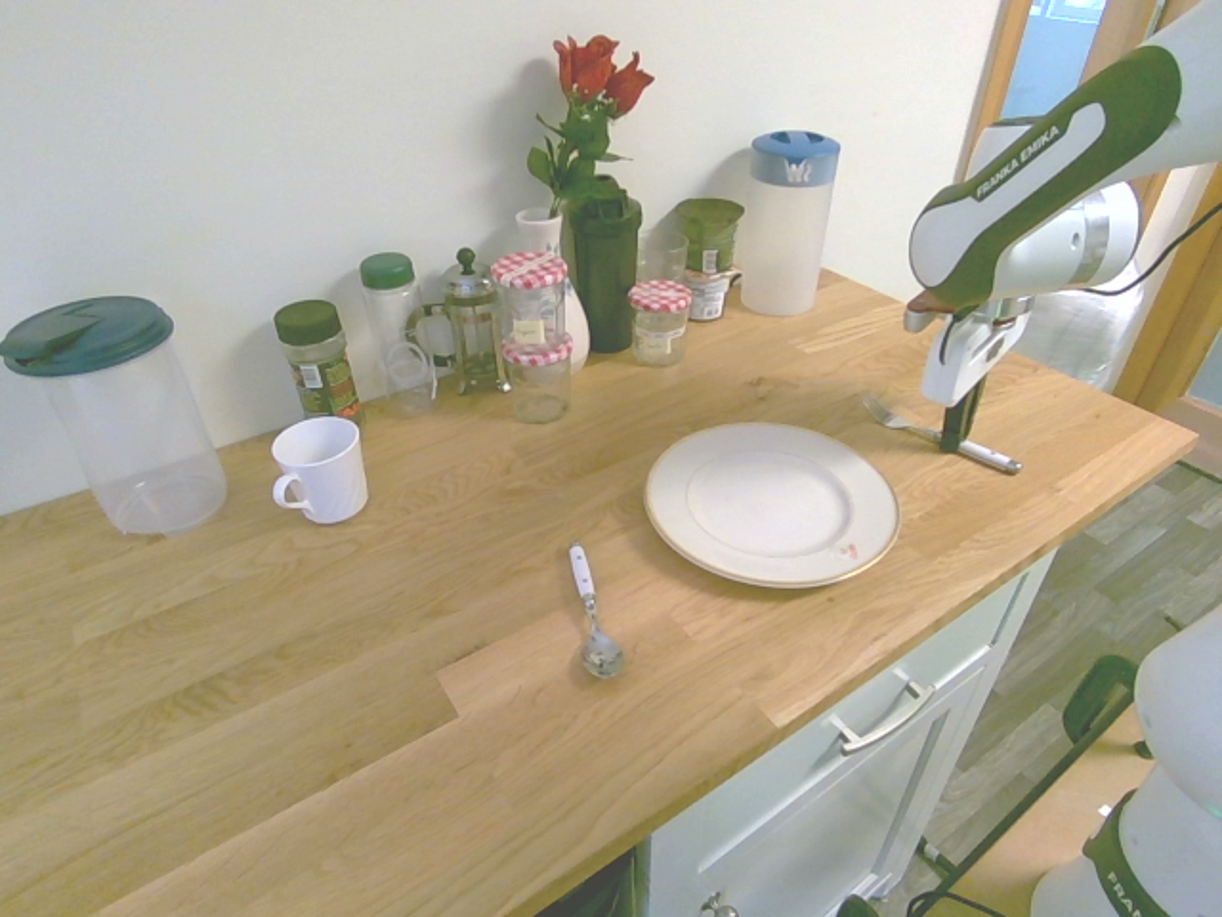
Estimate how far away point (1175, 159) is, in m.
0.458
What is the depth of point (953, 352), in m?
0.717
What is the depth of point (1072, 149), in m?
0.487
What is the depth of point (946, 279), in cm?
61.3
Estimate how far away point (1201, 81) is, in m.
0.423
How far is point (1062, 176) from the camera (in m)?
0.496
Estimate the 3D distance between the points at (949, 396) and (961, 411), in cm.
9.2
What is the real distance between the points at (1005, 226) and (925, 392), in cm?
22.7
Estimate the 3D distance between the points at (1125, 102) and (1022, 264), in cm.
15.9
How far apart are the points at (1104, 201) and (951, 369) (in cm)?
18.5
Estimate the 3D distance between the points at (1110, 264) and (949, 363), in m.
0.153
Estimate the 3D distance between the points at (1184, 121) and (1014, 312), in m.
0.303
